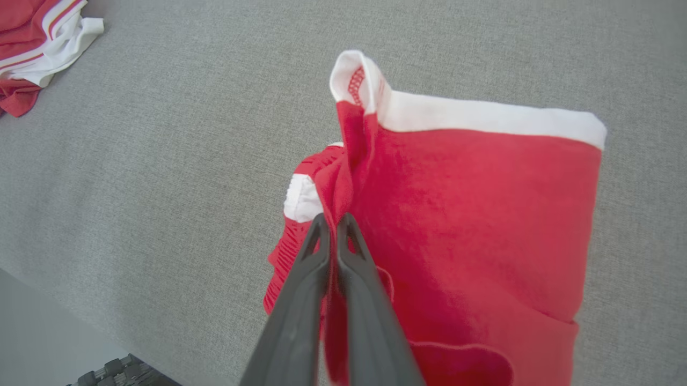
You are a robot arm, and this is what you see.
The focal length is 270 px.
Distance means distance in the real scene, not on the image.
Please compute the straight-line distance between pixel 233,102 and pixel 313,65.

Approximately 0.072 meters

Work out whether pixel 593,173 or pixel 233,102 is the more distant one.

Pixel 233,102

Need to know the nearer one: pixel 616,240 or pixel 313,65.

Pixel 616,240

